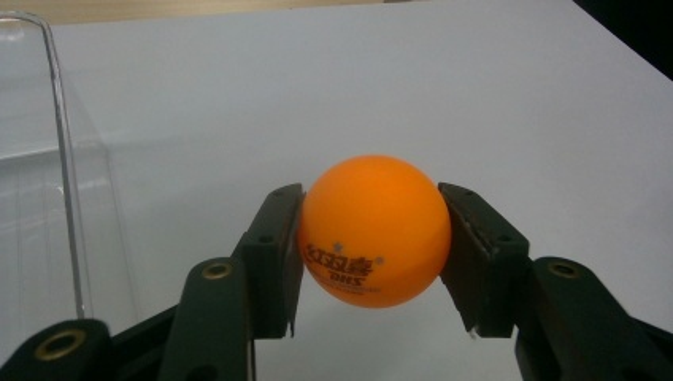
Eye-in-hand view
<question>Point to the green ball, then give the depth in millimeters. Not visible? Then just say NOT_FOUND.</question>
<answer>NOT_FOUND</answer>
<question>The point at column 53, row 262 and the ball: which one is nearer to the camera? Not visible? Then just say NOT_FOUND.</question>
<answer>The ball.</answer>
